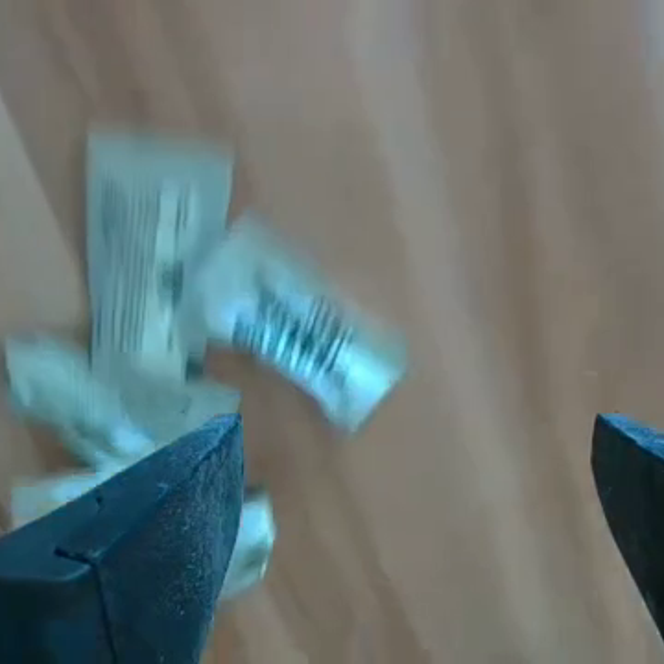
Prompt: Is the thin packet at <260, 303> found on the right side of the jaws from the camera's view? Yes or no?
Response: no

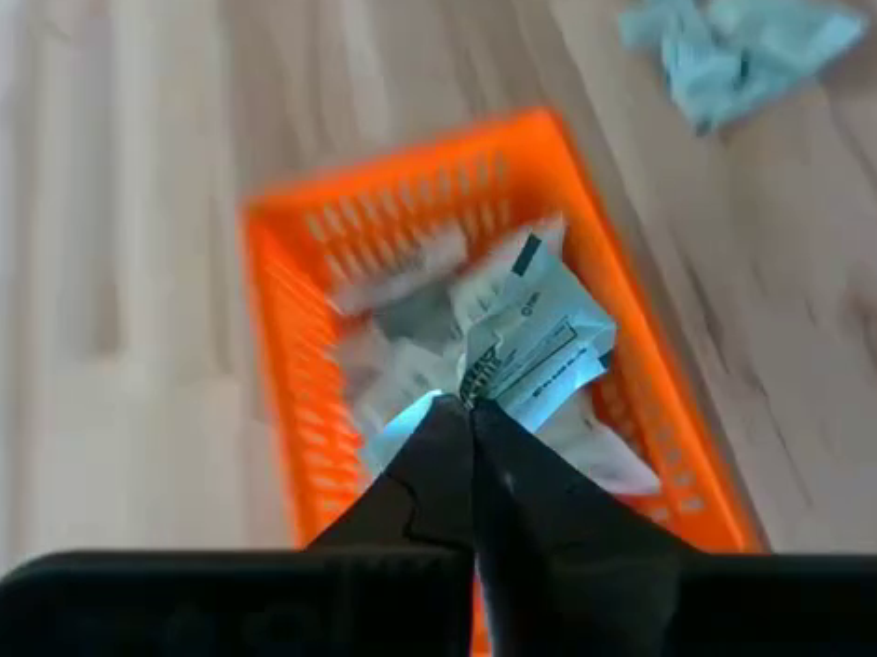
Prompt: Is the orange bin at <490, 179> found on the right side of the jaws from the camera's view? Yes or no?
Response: yes

